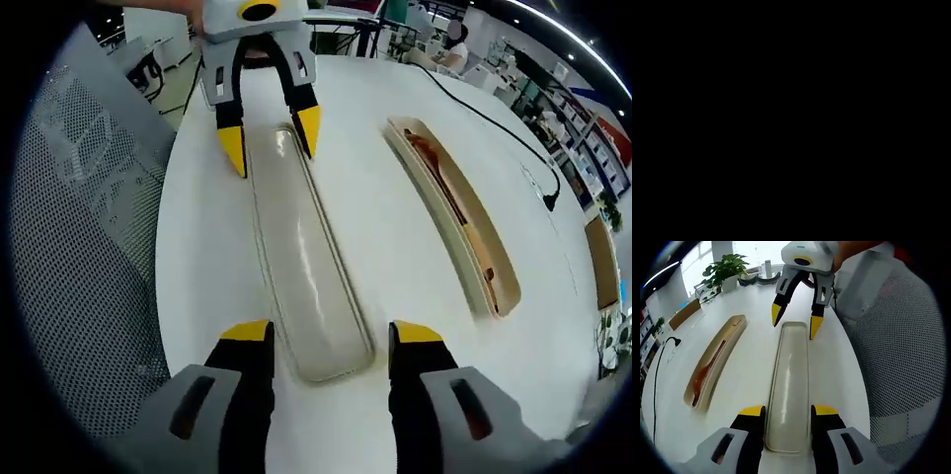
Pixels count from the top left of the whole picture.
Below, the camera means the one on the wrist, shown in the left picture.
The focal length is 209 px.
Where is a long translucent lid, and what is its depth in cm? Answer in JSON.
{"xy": [301, 266], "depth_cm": 14.3}
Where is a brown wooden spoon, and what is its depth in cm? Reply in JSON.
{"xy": [426, 153], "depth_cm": 19.9}
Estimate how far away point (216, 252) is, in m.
0.14
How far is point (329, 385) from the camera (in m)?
0.11
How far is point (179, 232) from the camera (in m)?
0.14
